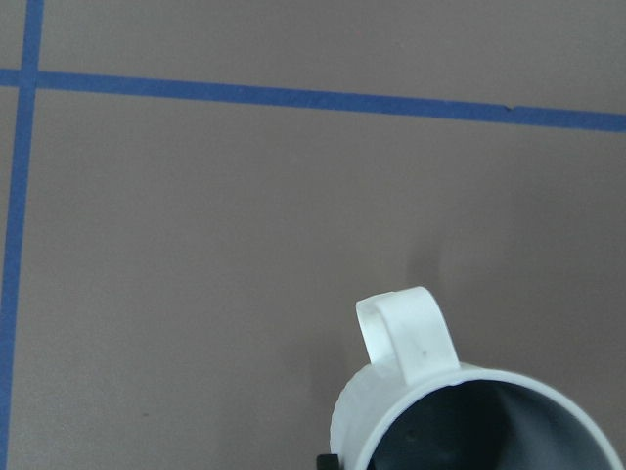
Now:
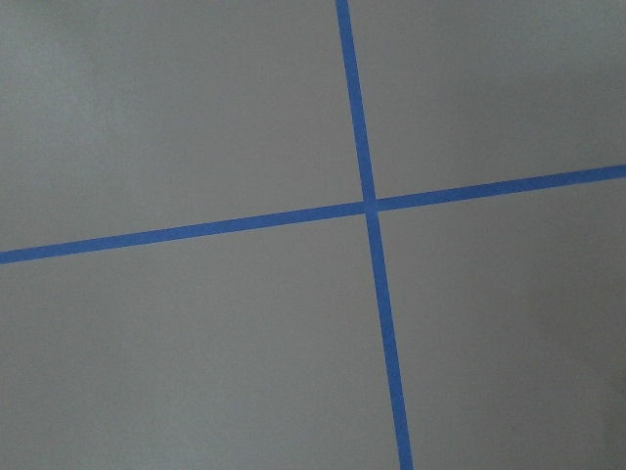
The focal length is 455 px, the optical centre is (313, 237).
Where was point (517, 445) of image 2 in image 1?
[148, 437]
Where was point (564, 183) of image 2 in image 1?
[292, 103]
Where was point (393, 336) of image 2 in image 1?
[22, 260]
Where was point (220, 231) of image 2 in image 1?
out of view
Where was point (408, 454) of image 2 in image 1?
[8, 418]
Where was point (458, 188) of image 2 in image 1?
[151, 79]
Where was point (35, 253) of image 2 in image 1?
out of view
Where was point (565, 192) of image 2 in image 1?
[290, 116]
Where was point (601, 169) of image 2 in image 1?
[345, 95]
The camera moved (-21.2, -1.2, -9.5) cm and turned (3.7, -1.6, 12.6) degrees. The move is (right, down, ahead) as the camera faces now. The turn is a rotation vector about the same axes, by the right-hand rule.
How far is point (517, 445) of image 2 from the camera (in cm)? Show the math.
Match in image 1: (148, 437)
Lens distortion: small
With the camera's turn undone = (148, 437) rotated by (-3.7, 1.6, -12.6) degrees = (209, 502)
Parallax in x = 209 - 517 = -308 px
Pixels from centre = 209 - 313 = -104 px
Depth = (focal length * move right - pixels from centre * move ahead) / parallax = (455 * (-21.2) - (-104) * (-9.5)) / (-308) = (-9646 - 988) / (-308) = -10634 / (-308) = 34.5 cm
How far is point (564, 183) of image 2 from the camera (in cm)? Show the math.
Match in image 1: (292, 103)
Lens distortion: small
With the camera's turn undone = (292, 103) rotated by (-3.7, 1.6, -12.6) degrees = (280, 141)
Parallax in x = 280 - 564 = -284 px
Pixels from centre = 280 - 313 = -33 px
Depth = (focal length * move right - pixels from centre * move ahead) / parallax = (455 * (-21.2) - (-33) * (-9.5)) / (-284) = (-9646 - 313.5) / (-284) = -9959.5 / (-284) = 35.1 cm
